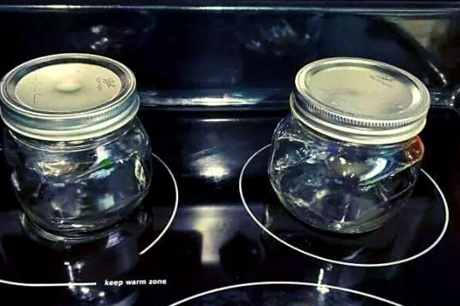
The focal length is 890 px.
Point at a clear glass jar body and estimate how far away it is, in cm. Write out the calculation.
Location: (341, 177)
Edge pixels: (269, 167), (412, 189)
Span in the image = sqrt((412 - 269)^2 + (189 - 167)^2) = 145 px
Physical span ≈ 10.0 cm
Depth = focal length * physical span / span in the image = 890 * 10.0 / 145 = 61.4 cm
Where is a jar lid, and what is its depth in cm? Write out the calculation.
Location: (360, 100)
Edge pixels: (295, 92), (427, 109)
Span in the image = sqrt((427 - 295)^2 + (109 - 92)^2) = 133 px
Physical span ≈ 8.6 cm
Depth = focal length * physical span / span in the image = 890 * 8.6 / 133 = 57.5 cm
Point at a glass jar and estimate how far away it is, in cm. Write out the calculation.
Location: (75, 143)
Edge pixels: (61, 54), (87, 235)
Span in the image = sqrt((87 - 61)^2 + (235 - 54)^2) = 183 px
Physical span ≈ 12.1 cm
Depth = focal length * physical span / span in the image = 890 * 12.1 / 183 = 58.8 cm
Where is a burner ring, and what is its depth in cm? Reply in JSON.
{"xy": [40, 284], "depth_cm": 55.4}
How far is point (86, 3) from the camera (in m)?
0.64
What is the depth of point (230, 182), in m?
0.64
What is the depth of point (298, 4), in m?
0.65
